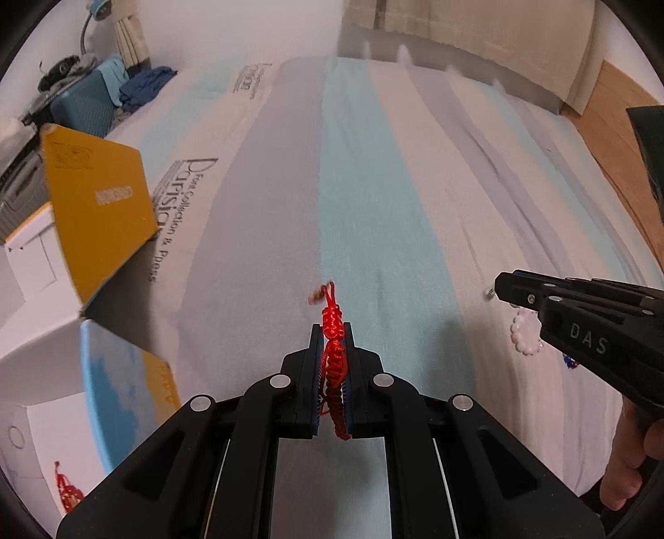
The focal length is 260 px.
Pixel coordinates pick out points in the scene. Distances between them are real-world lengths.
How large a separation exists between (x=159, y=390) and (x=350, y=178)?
35.1 centimetres

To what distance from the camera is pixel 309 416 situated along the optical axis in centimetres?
6.4

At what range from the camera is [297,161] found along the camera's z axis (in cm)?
37.6

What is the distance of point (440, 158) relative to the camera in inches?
16.41

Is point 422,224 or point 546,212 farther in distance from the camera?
point 546,212

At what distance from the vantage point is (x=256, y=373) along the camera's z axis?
0.20 meters

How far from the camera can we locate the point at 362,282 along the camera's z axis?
0.26 m

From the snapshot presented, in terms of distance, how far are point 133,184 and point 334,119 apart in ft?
1.36

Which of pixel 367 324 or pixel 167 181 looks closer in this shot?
pixel 367 324

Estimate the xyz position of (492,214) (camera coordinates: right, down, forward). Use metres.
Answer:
(0.258, -0.092, 0.339)

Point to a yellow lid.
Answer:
[96,207]

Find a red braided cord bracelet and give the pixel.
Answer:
[332, 357]

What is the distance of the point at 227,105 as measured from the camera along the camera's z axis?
0.52 m

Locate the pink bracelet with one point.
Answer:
(526,337)

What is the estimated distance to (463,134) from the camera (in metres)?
0.49

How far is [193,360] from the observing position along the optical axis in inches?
7.98

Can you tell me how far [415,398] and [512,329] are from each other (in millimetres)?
247

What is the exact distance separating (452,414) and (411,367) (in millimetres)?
167

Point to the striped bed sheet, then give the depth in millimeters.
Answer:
[353, 187], 346 millimeters

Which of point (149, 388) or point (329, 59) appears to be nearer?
point (149, 388)

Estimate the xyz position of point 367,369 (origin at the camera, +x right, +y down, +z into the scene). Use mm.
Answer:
(13, 34, 84)
